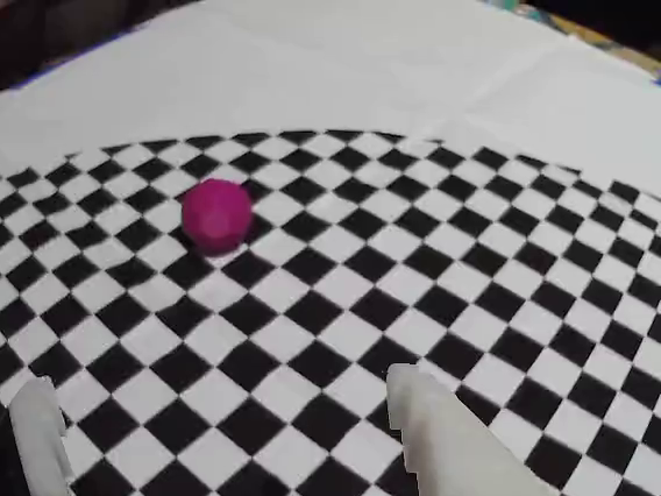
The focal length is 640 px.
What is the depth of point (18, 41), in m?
1.028
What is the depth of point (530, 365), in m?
0.260
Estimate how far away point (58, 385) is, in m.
0.240
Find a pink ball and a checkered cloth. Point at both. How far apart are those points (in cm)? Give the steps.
Pink ball: pixel (217, 208), depth ≈ 28.0 cm
Checkered cloth: pixel (220, 381), depth ≈ 24.9 cm
Offset in the image plane ≈ 7.2 cm
Depth offset = 28.0 - 24.9 = 3.1 cm
Distance = √(offset in the image plane² + depth offset²) = √(7.2² + 3.1²) = 7.8 cm
